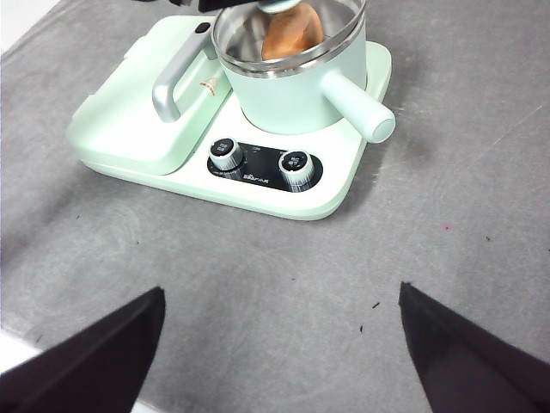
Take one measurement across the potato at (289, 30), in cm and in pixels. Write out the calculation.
Actual size ≈ 6.3 cm
Edges: (262, 44), (318, 16)
Size in pixels = √((318 - 262)² + (44 - 16)²) = 63 px
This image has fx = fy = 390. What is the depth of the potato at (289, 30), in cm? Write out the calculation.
Distance = focal length · actual size / size in pixels = 390 · 6.3 / 63 = 39.0 cm
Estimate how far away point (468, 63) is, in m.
0.502
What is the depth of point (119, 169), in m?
0.460
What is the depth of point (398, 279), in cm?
37.1
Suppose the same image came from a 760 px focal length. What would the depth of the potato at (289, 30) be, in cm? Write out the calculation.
Distance = focal length · actual size / size in pixels = 760 · 6.3 / 63 = 76.0 cm
